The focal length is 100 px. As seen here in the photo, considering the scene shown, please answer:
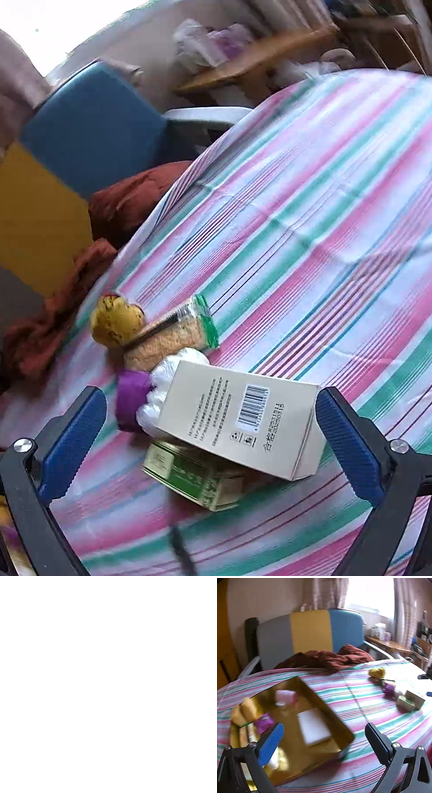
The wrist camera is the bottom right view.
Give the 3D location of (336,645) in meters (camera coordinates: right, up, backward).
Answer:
(0.125, 0.404, -0.969)

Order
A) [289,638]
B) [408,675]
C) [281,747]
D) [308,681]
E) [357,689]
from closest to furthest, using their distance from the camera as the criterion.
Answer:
[281,747] < [357,689] < [308,681] < [408,675] < [289,638]

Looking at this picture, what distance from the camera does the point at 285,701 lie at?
0.294m

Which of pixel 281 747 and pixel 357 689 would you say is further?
pixel 357 689

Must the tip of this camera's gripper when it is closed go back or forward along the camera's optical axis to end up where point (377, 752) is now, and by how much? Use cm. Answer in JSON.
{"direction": "back", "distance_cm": 6.1}

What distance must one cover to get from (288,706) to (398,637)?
1797 mm

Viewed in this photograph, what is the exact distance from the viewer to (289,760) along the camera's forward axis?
173 mm

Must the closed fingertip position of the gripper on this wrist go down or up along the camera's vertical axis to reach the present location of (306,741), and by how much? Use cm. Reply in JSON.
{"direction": "down", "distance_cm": 7.2}

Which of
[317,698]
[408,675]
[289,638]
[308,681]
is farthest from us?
[289,638]

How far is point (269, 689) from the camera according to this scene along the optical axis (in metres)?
0.309

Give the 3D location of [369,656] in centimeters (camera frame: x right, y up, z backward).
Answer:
(33.9, 22.4, -70.6)

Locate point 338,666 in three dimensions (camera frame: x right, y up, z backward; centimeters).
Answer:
(5.6, 7.9, -42.2)

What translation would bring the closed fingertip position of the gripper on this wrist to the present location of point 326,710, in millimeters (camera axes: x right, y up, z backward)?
(7, -17, -123)

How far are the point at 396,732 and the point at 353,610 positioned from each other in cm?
142.9

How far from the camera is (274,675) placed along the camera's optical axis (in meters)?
0.470

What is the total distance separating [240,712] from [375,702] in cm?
44.0

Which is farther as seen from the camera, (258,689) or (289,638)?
(289,638)

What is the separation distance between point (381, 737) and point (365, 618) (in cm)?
156.0

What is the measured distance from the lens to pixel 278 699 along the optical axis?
29.9 centimetres

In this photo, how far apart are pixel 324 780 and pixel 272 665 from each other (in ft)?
3.427

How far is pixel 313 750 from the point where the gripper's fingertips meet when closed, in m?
0.124

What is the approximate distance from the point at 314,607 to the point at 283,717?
1.168 m

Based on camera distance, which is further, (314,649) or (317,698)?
(314,649)

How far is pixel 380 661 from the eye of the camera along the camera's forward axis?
21.39 inches

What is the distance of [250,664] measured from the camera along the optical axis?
713mm

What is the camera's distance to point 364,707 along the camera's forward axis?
290 millimetres

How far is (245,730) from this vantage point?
20.8cm
